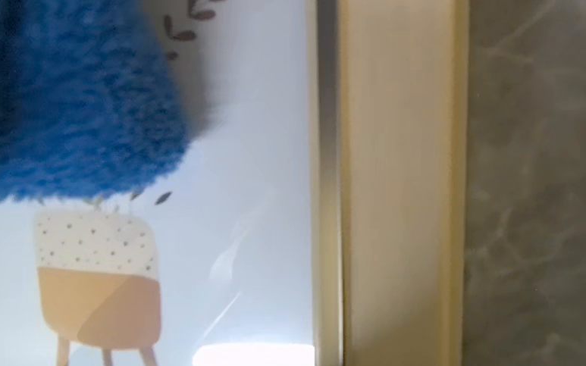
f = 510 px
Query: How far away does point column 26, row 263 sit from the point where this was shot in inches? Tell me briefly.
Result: Its depth is about 5.2 inches.
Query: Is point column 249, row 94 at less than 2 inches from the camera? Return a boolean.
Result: False
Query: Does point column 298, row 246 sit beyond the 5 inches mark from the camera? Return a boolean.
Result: False
